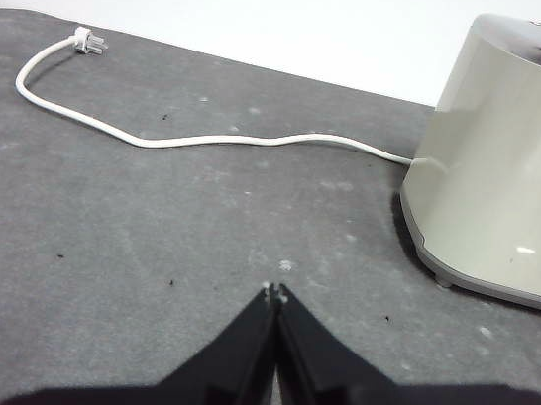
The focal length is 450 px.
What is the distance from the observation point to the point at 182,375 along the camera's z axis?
82 millimetres

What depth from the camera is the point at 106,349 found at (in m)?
0.252

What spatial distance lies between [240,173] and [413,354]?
232mm

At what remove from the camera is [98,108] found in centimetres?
49.9

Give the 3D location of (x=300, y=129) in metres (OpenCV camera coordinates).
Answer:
(0.038, -0.092, 0.566)

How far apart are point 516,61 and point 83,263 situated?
0.990 ft

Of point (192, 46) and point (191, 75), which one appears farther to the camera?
point (192, 46)

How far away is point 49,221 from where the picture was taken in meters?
0.332

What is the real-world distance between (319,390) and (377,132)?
0.566 m

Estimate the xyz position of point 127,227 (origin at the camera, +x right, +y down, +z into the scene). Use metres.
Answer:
(-0.108, 0.019, 0.342)

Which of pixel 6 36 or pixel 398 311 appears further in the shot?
pixel 6 36

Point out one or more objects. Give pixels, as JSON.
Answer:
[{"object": "white cord", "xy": [199, 141]}]

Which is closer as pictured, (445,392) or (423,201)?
(445,392)

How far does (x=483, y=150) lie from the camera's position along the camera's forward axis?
29.7cm

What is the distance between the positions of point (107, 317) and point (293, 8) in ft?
1.941

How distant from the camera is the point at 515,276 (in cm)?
32.2

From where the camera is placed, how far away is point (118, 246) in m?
0.323

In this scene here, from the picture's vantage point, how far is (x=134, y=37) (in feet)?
2.467
